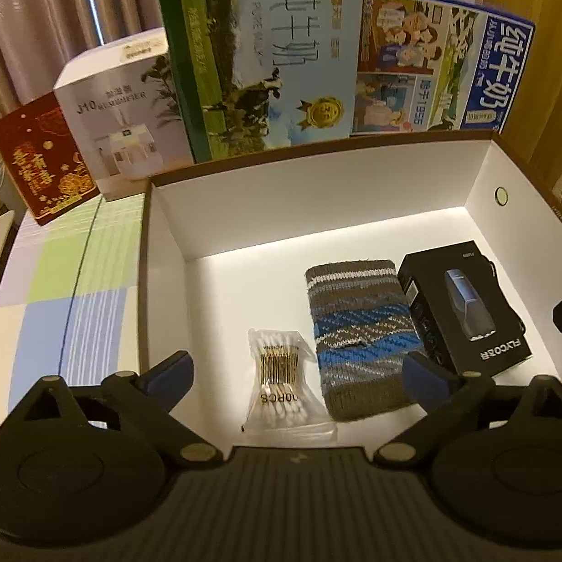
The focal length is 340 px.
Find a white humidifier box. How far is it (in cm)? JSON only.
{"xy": [125, 120], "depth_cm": 31.2}
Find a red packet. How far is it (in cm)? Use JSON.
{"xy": [41, 161], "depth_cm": 31.4}
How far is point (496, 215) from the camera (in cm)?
32.4
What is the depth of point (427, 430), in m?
0.07
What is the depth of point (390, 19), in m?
0.31
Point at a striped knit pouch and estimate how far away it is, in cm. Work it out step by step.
Location: (358, 330)
Endpoints: (315, 346), (415, 331)
Size in pixels = √((415 − 315)² + (346 − 331)²) = 101 px
Actual size ≈ 8.5 cm
Distance from the camera = focal length × actual size / size in pixels = 340 × 8.5 / 101 = 28.6 cm
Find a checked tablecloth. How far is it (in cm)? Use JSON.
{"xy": [66, 275], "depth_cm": 33.2}
